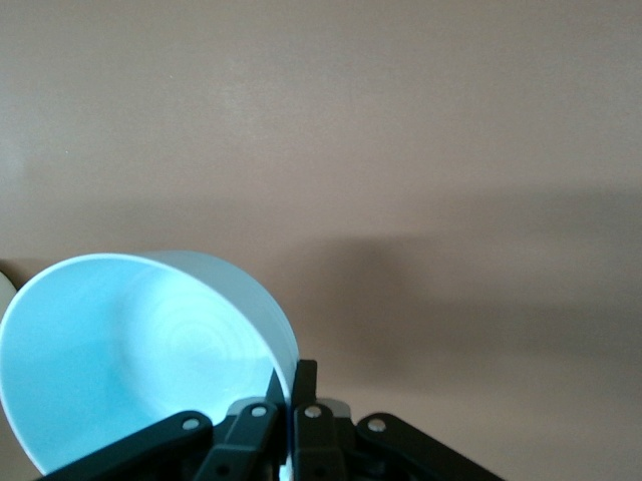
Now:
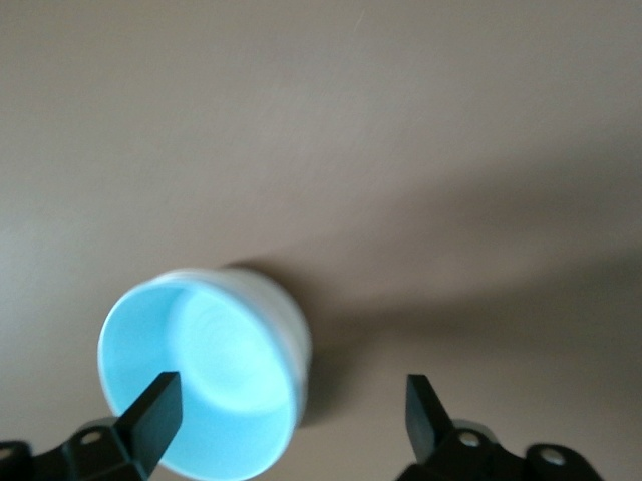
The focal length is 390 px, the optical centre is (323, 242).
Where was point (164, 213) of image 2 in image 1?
out of view
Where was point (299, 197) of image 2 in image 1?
[28, 239]
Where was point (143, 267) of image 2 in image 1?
out of view
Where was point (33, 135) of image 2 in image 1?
out of view
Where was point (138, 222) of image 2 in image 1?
out of view
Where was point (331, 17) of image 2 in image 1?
[53, 140]
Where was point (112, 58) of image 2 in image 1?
out of view
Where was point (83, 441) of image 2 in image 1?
on the gripper
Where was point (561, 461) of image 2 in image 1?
on the gripper
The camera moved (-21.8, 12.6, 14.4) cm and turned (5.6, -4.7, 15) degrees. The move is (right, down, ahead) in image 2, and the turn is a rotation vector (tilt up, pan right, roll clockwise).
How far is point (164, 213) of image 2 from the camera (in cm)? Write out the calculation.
Match in image 1: out of view, so can't triangulate
Depth ≈ 25.9 cm
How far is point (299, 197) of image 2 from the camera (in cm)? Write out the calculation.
Match in image 1: (28, 239)
Lens distortion: small
Without the rotation = (28, 239) rotated by (-5.6, 4.7, -15) degrees = (85, 345)
Disparity in x = 85 - 299 = -214 px
Pixels from centre = 85 - 323 = -238 px
Depth = (focal length * move right - pixels from centre * move ahead) / disparity = (390 * (-21.8) - (-238) * 14.4) / (-214) = (-8502 - (-3427.2)) / (-214) = -5074.8 / (-214) = 23.7 cm
